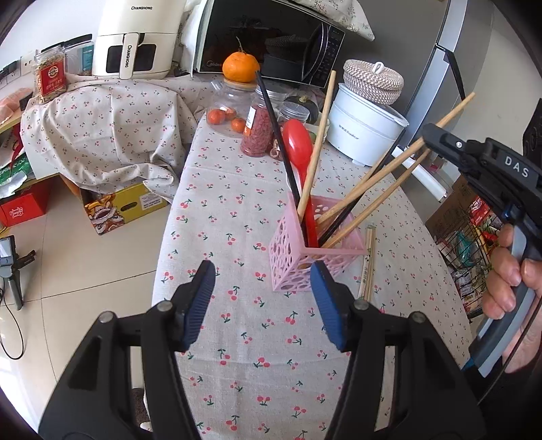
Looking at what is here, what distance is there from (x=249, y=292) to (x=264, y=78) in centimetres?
57.6

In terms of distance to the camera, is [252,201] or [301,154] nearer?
[301,154]

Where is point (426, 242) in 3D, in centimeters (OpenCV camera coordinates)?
(40.0, 7.3, 38.7)

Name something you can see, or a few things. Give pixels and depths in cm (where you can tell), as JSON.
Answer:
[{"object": "black chopstick", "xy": [276, 135], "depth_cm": 17.1}, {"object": "pink perforated holder", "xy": [305, 257], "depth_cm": 18.6}, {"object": "red spoon", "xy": [298, 149], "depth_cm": 17.7}, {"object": "microwave", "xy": [271, 37], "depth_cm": 41.1}, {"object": "white air fryer", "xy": [135, 37]}, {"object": "back stand jars", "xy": [257, 125], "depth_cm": 36.7}]

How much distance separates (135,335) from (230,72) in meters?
0.449

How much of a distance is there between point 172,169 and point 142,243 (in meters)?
0.242

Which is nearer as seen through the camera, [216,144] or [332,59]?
[216,144]

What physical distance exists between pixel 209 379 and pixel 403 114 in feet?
2.772

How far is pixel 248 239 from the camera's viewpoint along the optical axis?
287mm

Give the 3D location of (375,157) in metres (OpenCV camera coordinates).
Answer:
(0.315, -0.154, 0.506)

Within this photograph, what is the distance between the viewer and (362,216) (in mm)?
199

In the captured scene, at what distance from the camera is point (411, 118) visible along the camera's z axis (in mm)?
525

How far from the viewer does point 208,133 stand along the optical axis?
0.438 m

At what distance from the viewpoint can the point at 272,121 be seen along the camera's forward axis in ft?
0.539

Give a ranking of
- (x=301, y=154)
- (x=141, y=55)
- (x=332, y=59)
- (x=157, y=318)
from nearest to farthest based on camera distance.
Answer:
(x=157, y=318) < (x=301, y=154) < (x=141, y=55) < (x=332, y=59)

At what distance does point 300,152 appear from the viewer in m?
0.178

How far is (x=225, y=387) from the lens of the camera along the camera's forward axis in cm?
15.0

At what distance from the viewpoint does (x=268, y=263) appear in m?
0.268
